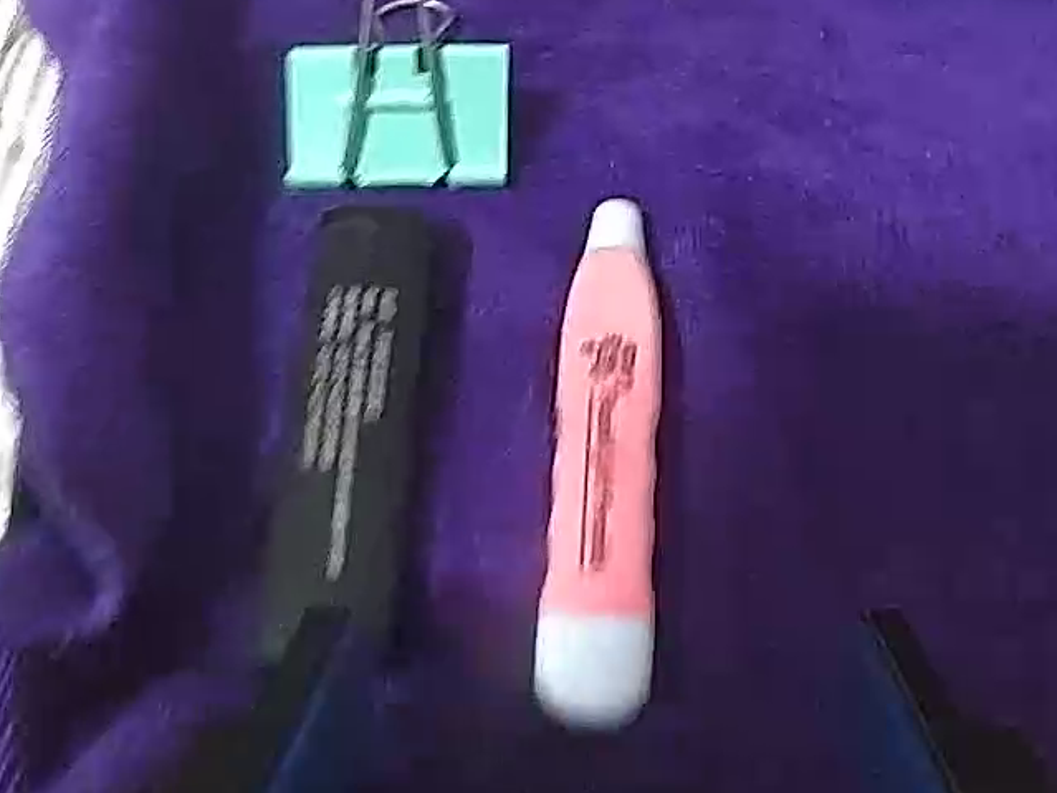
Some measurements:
Question: I want a half-size crop that excludes the part of the purple towel @ (x=872, y=379). Which half do I discard, right or left? Return JSON.
Answer: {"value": "right"}

Question: Does the right side of the frame lie nearer to the black bar than the left side does? Return JSON.
Answer: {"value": "no"}

Question: To move the purple towel @ (x=872, y=379) away from the middle of the image, do I slide it right or left? Return JSON.
Answer: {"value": "right"}

